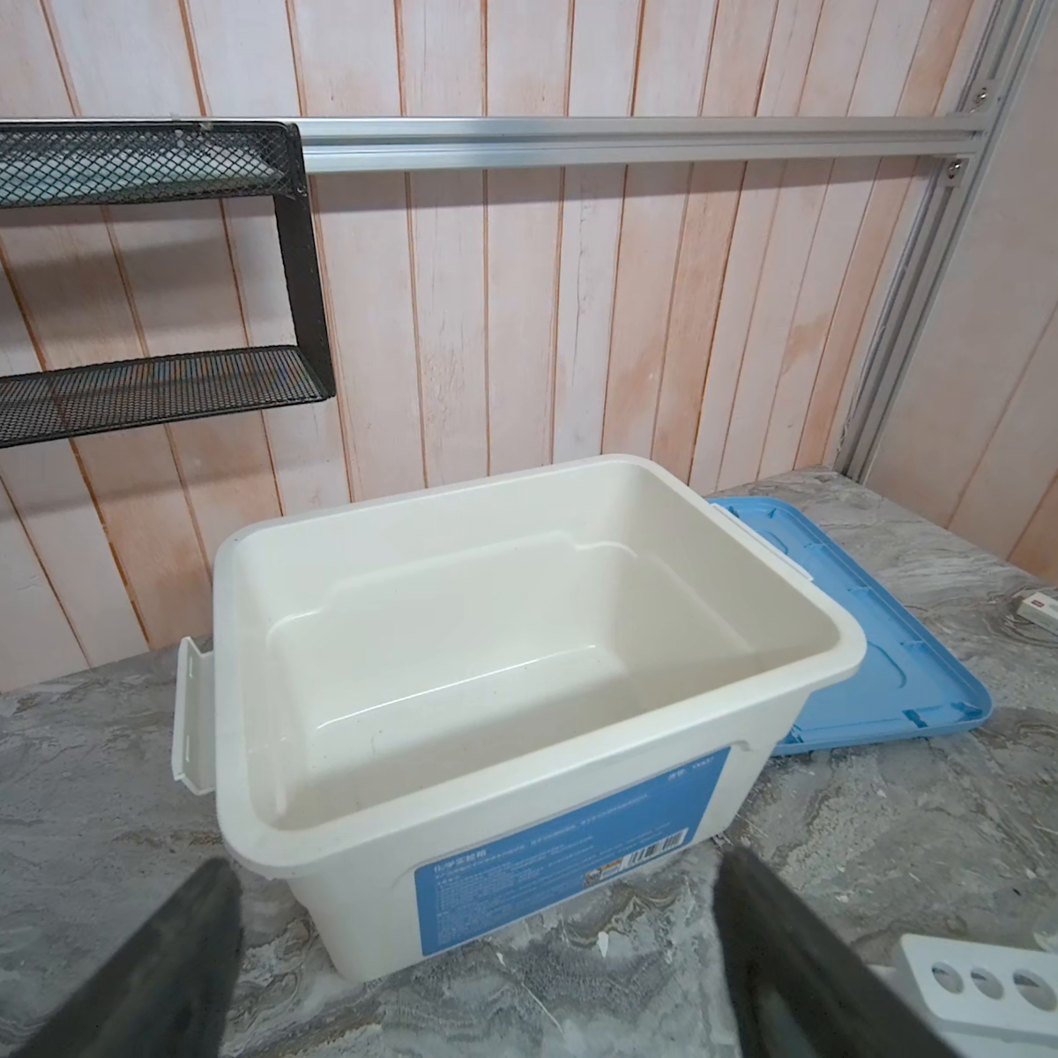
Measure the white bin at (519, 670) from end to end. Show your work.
Real size ≈ 32.8 cm
Opposite edges: (217, 793), (780, 555)
Size in the image = √((780 − 217)² + (793 − 555)²) = 611 px
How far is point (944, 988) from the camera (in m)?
0.299
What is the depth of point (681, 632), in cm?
43.9
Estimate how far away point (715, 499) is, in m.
0.733
